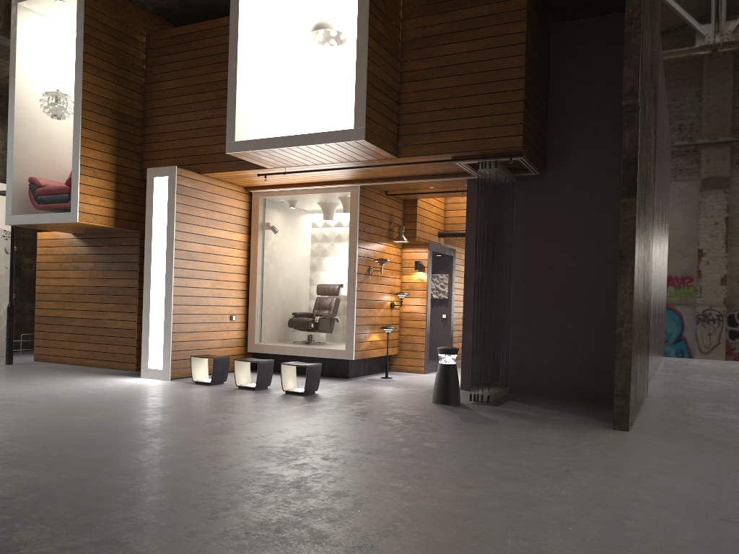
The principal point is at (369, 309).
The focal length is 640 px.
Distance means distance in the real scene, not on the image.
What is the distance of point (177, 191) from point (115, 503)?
6.37m

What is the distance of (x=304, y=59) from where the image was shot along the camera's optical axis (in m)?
9.52

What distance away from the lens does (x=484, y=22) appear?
7659mm

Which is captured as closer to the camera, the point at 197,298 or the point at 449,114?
the point at 449,114

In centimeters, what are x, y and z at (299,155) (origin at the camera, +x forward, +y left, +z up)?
(819, 89, 197)

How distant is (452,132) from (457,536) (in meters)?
5.66

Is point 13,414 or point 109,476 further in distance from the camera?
point 13,414

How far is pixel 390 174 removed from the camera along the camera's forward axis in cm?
917

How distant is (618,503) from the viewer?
3931 mm

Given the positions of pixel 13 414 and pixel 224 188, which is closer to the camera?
pixel 13 414

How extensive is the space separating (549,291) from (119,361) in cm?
677

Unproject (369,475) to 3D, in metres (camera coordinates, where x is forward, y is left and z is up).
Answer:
(4.40, 0.00, -1.15)

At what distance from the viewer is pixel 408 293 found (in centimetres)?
1131

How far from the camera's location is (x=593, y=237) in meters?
8.42

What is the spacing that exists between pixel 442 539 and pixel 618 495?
151 cm

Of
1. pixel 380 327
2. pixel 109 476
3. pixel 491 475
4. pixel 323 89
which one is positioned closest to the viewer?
pixel 109 476

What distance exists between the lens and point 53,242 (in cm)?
1104

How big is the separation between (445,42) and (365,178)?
236 cm

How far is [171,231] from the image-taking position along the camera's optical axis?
919 cm

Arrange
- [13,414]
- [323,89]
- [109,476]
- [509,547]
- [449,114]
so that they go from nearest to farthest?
[509,547] < [109,476] < [13,414] < [449,114] < [323,89]

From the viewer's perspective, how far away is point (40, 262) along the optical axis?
36.7 feet

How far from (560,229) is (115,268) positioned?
6920 millimetres

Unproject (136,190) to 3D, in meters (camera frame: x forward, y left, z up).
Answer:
(10.04, 3.66, 1.87)
